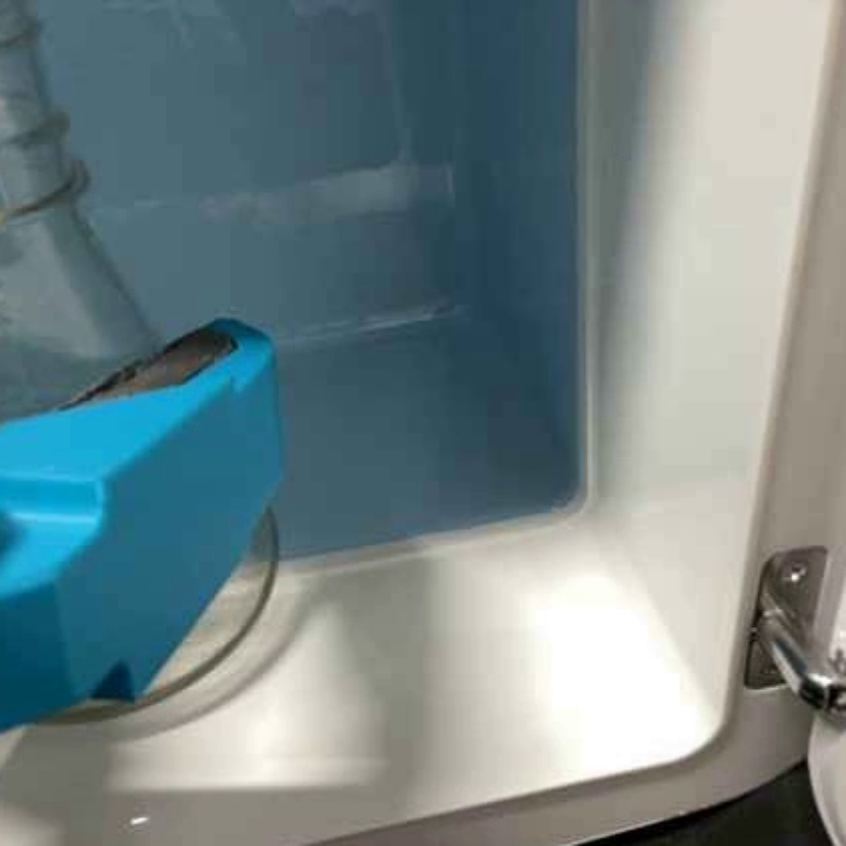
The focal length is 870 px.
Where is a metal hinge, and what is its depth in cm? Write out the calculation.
Position in the image: (786, 656)
Edges: (765, 565), (825, 712)
Size in pixels = sqrt((825 - 765)^2 + (712 - 565)^2) = 159 px
True size: about 2.7 cm
Depth = focal length * true size / size in pixels = 870 * 2.7 / 159 = 14.8 cm
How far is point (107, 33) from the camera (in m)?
0.271
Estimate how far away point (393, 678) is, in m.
0.211
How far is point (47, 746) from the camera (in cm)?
20.6
